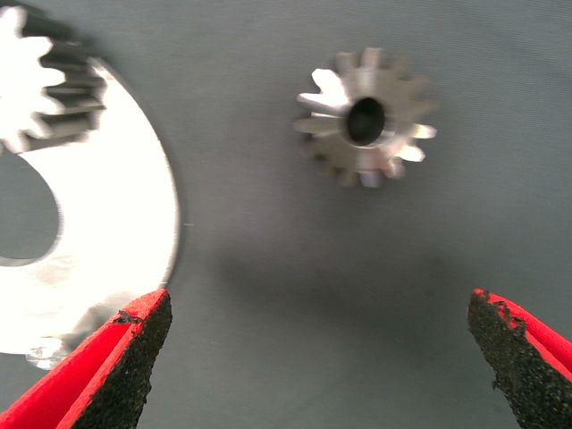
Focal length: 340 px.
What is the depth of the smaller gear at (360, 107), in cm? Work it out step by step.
Physical size ~ 3.5 cm
Endpoints: (330, 70), (402, 160)
Size in pixels = sqrt((402 - 330)**2 + (160 - 70)**2) = 115 px
Distance = focal length * physical size / size in pixels = 340 * 3.5 / 115 = 10.3 cm
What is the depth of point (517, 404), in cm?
7.8
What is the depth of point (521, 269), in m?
0.148
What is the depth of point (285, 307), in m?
0.152
